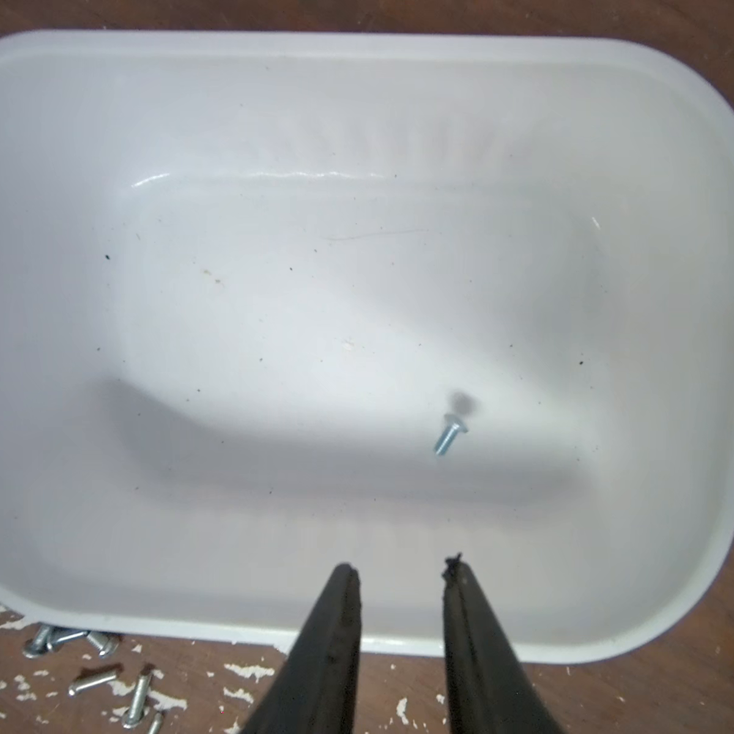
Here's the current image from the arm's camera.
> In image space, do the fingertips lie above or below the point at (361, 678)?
In the picture, the fingertips are above the point at (361, 678).
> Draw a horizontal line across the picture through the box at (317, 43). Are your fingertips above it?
No.
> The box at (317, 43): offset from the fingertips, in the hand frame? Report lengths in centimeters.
About 2cm left, 11cm up and 7cm forward.
